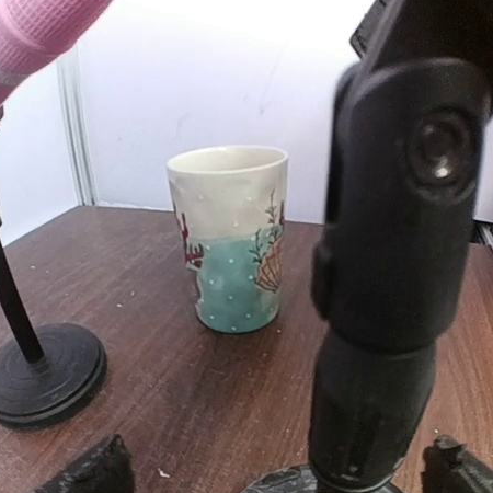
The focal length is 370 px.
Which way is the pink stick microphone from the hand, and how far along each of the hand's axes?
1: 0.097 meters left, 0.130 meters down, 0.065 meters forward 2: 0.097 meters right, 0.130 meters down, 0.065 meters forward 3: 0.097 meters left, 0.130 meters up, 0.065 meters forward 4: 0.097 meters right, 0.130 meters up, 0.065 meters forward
3: 0.097 meters left, 0.130 meters up, 0.065 meters forward

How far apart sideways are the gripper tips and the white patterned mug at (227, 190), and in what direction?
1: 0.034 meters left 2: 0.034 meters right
1: 0.034 meters left

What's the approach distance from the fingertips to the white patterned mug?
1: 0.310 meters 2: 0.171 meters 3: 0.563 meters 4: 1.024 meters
2: 0.171 meters

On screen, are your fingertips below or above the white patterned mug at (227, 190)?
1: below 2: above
1: below

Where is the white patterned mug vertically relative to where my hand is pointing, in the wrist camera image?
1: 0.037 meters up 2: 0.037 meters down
1: 0.037 meters up

